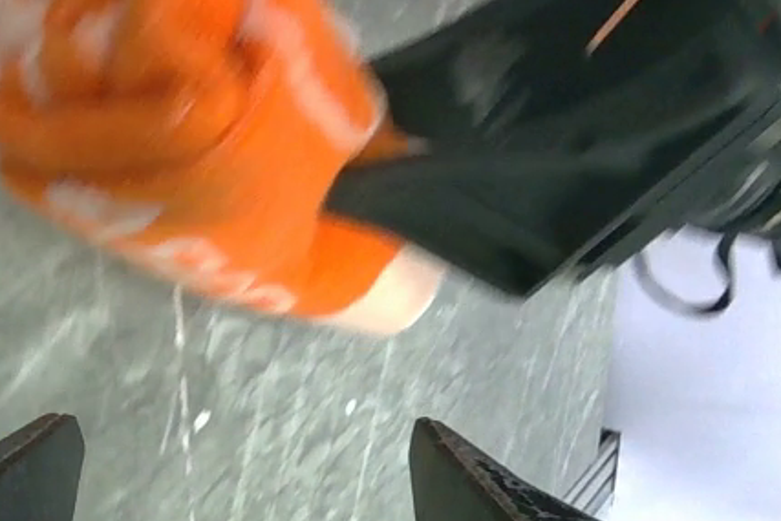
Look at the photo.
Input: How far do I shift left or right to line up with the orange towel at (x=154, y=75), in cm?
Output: 1.9 centimetres left.
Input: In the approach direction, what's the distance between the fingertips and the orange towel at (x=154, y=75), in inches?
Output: I'd say 2.5 inches.
